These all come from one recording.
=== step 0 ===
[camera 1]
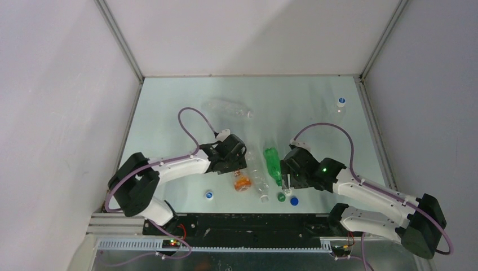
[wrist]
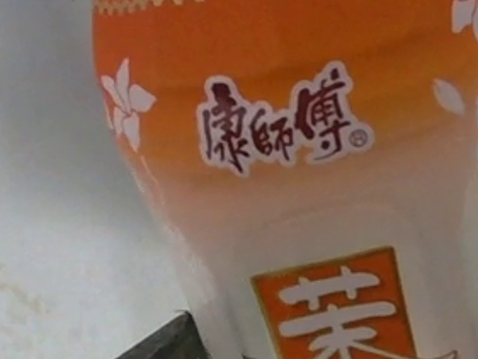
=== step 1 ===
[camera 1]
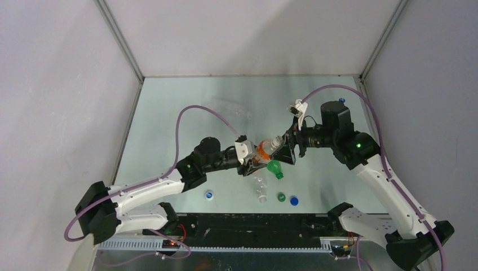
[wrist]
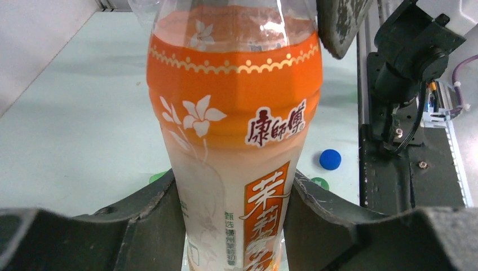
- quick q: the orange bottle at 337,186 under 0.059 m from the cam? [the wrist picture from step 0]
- no
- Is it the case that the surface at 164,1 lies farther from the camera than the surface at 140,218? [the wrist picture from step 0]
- no
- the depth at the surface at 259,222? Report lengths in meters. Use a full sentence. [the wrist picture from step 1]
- Measured from the camera, the surface at 259,222 is 0.102 m away.
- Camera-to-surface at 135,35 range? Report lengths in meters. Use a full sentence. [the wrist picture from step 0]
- The camera depth at the surface at 135,35 is 0.108 m.
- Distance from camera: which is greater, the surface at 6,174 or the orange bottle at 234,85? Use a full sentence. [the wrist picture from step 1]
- Of the surface at 6,174 and the orange bottle at 234,85, the one farther from the camera is the surface at 6,174.
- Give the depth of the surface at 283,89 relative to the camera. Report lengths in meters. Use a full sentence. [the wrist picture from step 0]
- The surface at 283,89 appears at a camera distance of 0.101 m.
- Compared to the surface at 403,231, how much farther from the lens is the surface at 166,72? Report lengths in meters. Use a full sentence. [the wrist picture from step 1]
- The surface at 166,72 is farther from the camera than the surface at 403,231 by 0.027 m.
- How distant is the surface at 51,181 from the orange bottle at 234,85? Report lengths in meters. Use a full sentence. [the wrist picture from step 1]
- In the real scene, the orange bottle at 234,85 and the surface at 51,181 are separated by 0.479 m, point to point.
